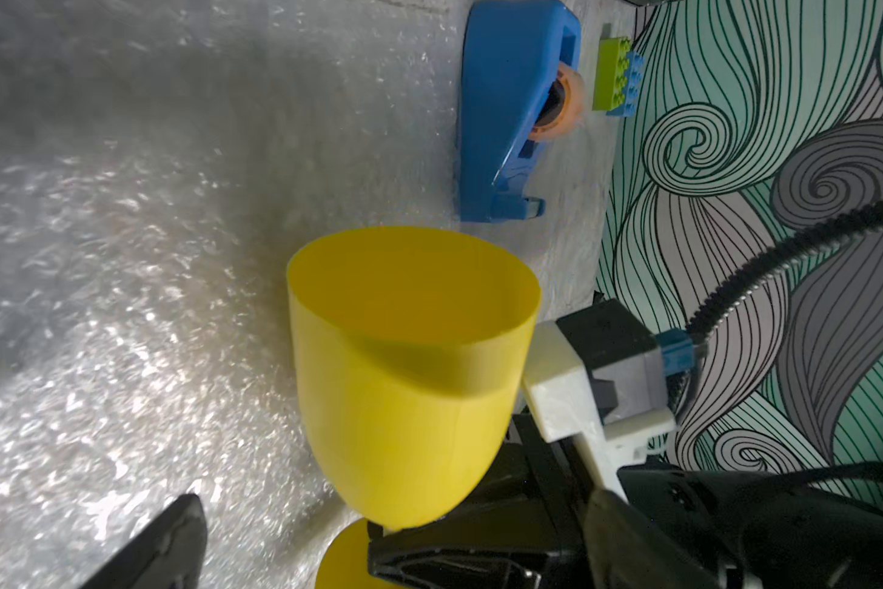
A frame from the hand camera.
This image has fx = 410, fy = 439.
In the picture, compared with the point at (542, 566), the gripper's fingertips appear higher.
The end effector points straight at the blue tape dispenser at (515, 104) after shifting 6.4 cm to the right and 6.5 cm up.
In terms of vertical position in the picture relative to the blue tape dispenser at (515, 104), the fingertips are further down.
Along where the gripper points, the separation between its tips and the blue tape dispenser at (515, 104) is 17.0 cm.
